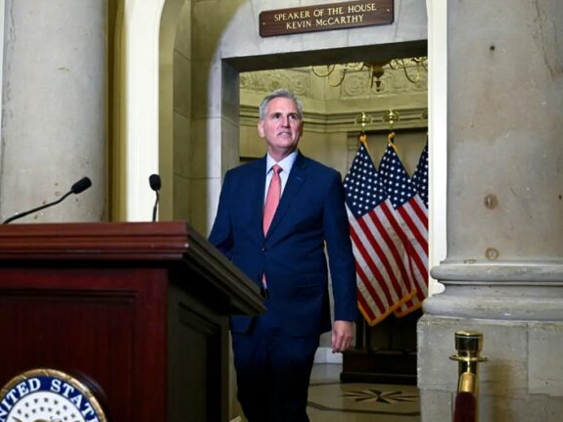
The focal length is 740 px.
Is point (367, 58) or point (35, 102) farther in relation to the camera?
point (367, 58)

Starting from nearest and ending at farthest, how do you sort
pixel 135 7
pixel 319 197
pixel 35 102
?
pixel 319 197, pixel 35 102, pixel 135 7

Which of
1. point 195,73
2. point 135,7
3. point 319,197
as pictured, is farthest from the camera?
point 195,73

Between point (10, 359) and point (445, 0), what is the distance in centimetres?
301

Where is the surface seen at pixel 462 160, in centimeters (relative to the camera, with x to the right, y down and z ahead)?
(70, -20, 287)

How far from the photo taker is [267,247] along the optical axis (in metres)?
2.78

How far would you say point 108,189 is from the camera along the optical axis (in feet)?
12.9

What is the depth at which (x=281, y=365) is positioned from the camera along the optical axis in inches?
105

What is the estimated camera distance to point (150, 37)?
4.28 meters

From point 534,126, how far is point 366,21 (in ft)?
7.21

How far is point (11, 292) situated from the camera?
143 cm

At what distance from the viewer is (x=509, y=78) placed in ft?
9.22

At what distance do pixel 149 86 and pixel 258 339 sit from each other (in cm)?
207

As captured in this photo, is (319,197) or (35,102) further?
(35,102)

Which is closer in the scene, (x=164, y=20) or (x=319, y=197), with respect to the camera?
(x=319, y=197)

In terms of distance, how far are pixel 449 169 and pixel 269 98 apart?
77cm

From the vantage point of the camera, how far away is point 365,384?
7.90 meters

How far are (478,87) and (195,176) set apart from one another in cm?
264

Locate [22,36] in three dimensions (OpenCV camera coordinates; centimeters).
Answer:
(-127, -86, 356)

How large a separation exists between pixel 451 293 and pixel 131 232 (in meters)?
1.81

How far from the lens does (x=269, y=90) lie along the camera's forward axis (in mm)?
8341

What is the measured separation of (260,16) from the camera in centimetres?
501

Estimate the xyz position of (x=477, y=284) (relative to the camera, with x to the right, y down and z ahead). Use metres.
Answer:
(0.73, 0.27, 2.77)
